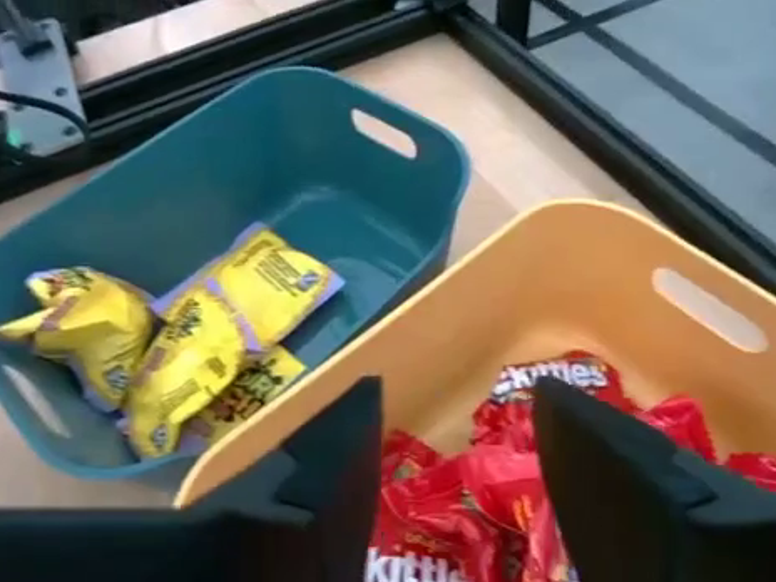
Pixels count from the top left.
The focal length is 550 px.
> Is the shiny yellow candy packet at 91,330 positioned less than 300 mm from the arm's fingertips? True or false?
true
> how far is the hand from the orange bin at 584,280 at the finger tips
152 mm
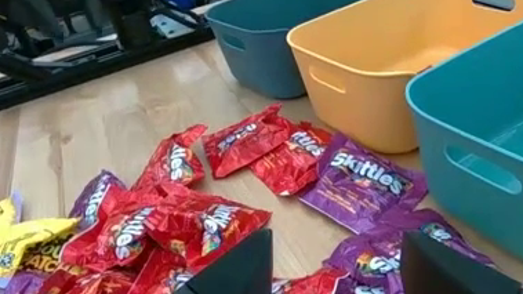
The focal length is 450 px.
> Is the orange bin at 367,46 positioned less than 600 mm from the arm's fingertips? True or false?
true
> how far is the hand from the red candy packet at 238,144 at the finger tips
280 mm
